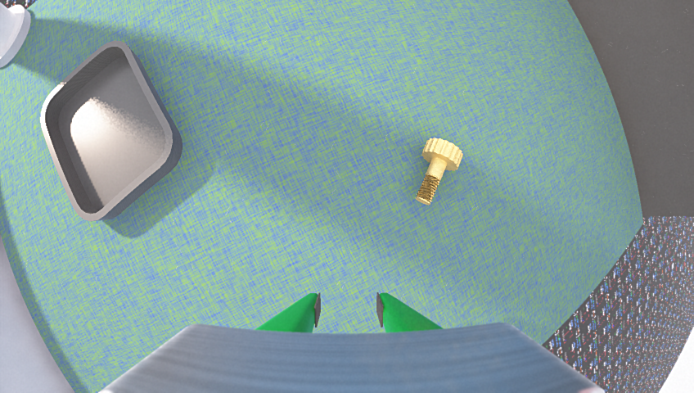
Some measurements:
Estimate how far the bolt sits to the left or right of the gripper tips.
0.087 meters to the right
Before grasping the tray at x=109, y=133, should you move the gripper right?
no
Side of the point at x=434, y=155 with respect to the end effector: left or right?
right
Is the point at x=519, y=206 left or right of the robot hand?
right
